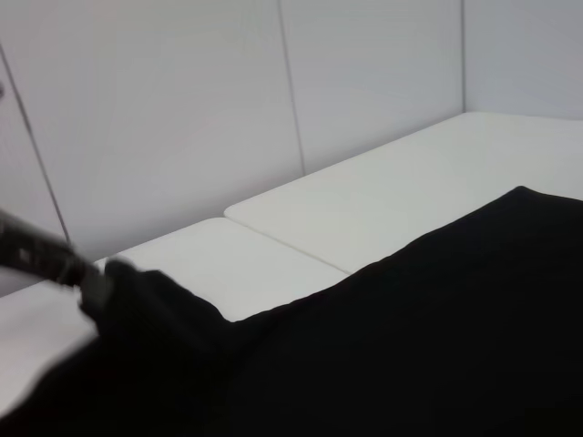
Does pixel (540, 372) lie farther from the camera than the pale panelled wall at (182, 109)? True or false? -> False
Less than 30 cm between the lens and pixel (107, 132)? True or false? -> False
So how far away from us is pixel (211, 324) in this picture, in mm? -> Approximately 510 mm
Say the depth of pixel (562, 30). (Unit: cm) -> Approximately 88.6 cm
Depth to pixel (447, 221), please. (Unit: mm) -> Approximately 669 mm
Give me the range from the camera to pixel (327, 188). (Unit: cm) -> Approximately 84.2 cm
